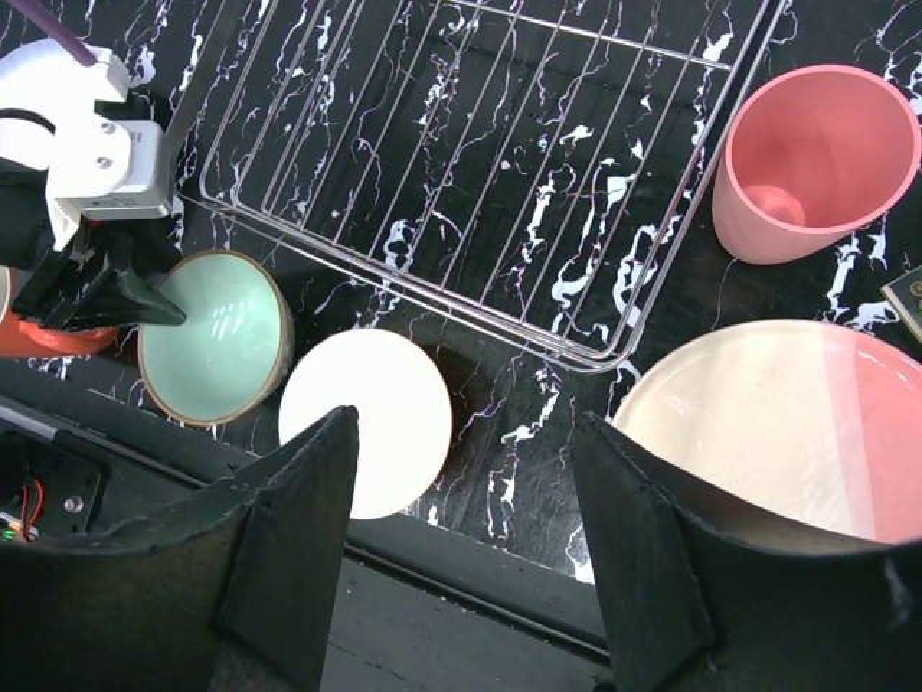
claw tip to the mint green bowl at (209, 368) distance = 32.0 centimetres
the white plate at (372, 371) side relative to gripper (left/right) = left
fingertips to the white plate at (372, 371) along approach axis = 14.6 centimetres
